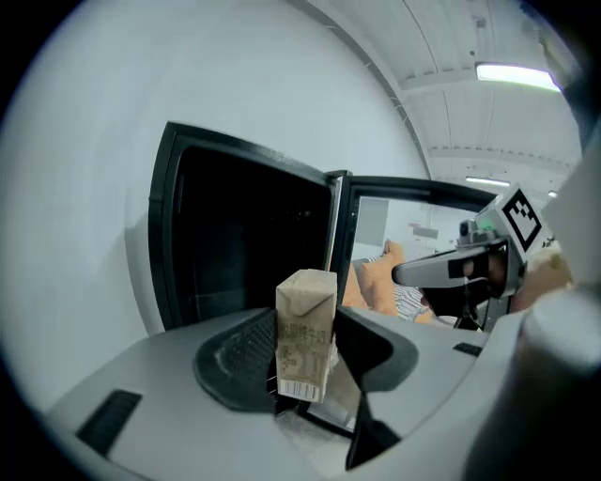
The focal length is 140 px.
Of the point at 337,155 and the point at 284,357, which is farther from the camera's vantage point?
the point at 337,155

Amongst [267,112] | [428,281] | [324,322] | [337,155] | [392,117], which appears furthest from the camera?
[392,117]

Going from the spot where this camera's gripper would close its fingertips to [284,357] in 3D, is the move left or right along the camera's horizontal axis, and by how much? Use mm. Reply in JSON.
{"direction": "left", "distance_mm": 22}

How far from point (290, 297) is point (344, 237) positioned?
0.27 m

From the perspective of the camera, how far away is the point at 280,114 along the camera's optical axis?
1.809 feet

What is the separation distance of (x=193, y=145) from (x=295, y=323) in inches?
10.22

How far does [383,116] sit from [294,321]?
1.97 metres

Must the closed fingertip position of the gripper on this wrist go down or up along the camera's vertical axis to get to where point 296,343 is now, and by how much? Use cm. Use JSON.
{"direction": "down", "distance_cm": 2.0}

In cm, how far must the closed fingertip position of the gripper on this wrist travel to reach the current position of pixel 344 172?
31.3

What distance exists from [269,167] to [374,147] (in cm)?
132.5

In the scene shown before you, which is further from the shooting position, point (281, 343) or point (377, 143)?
point (377, 143)

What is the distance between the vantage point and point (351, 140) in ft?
2.94

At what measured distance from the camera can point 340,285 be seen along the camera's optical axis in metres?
0.35

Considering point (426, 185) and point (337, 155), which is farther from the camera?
point (337, 155)

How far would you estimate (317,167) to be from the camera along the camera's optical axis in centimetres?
76.2

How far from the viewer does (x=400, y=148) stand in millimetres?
1537

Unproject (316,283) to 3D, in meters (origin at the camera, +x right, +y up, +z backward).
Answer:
(0.009, -0.032, -0.097)

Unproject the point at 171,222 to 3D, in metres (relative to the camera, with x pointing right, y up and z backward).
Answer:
(-0.191, 0.023, -0.161)

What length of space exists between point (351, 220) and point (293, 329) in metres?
0.29

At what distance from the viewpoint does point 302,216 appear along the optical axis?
0.38 metres

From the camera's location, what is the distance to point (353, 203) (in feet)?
1.06

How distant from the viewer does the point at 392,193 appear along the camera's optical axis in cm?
27.2

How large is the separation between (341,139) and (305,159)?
1.213 ft

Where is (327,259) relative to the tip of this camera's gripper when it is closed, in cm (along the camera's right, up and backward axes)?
(5.7, -0.7, -27.6)

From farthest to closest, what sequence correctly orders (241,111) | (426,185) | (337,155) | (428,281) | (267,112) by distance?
1. (337,155)
2. (267,112)
3. (241,111)
4. (426,185)
5. (428,281)

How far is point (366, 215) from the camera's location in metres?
0.32

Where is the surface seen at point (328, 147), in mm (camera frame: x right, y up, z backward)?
(150, 549, -777)
